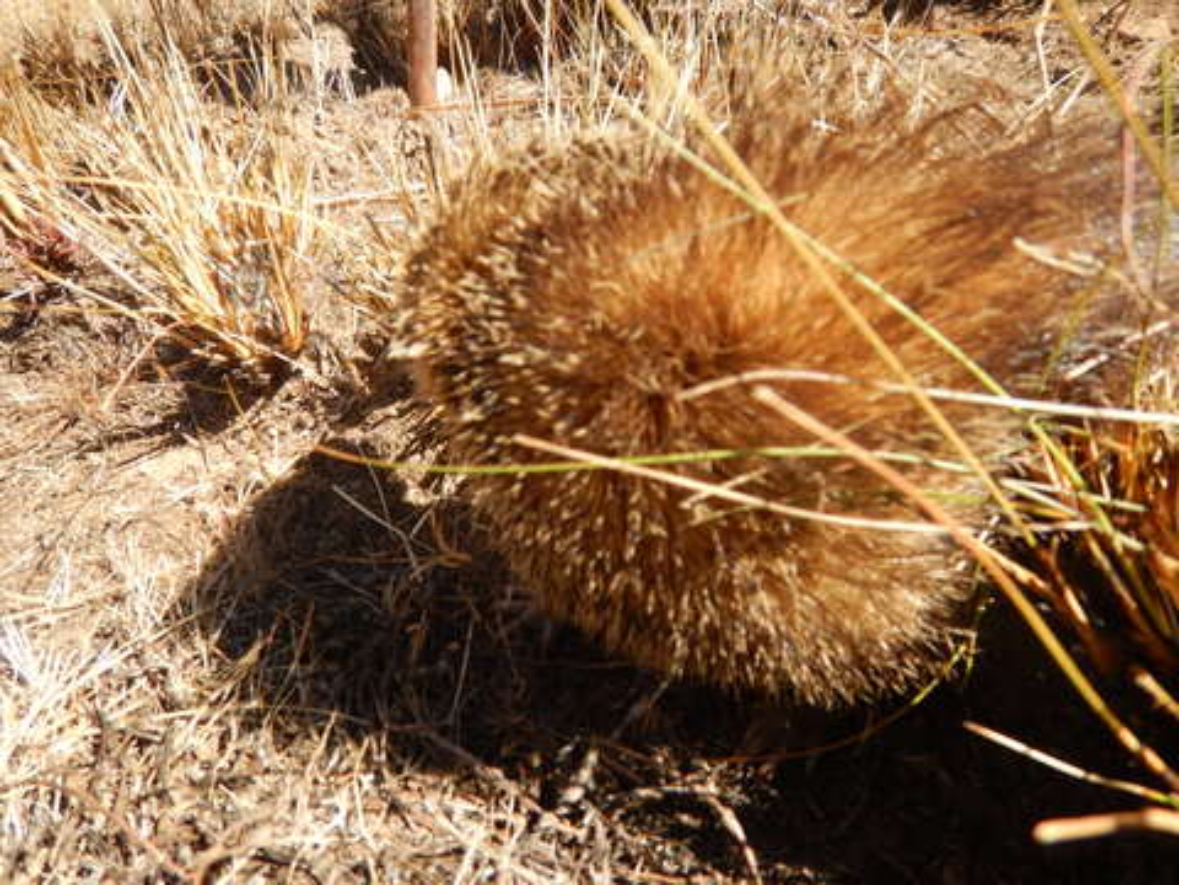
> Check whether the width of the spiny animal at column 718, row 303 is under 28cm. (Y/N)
Y
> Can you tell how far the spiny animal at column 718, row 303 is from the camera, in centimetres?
29.1cm
